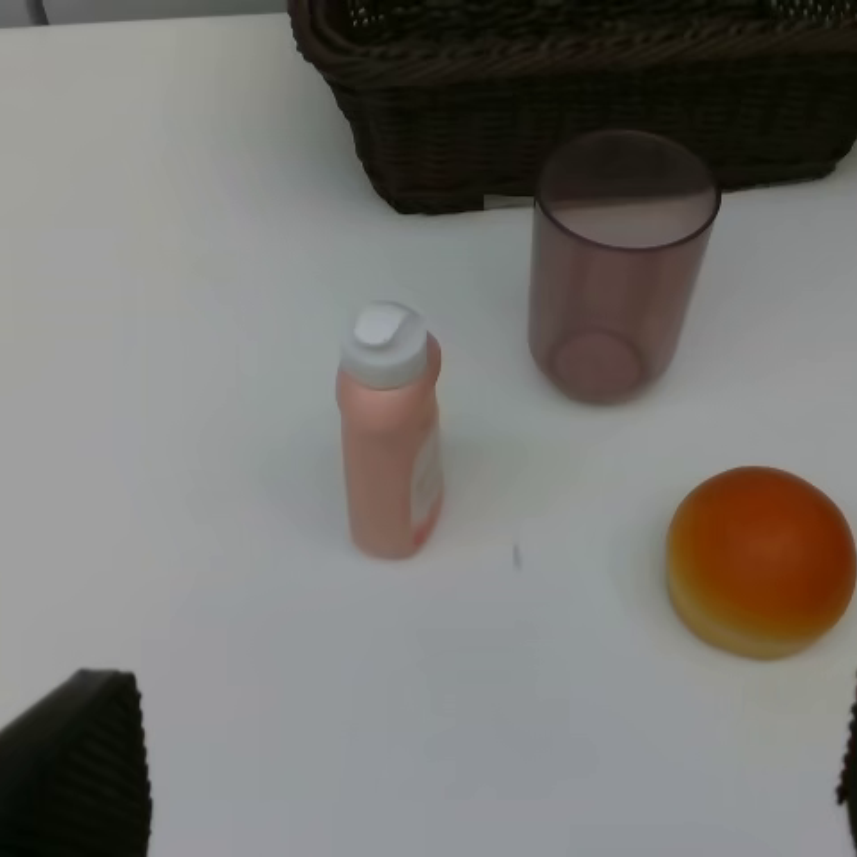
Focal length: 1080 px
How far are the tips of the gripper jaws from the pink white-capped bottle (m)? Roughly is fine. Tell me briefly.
0.23 meters, roughly.

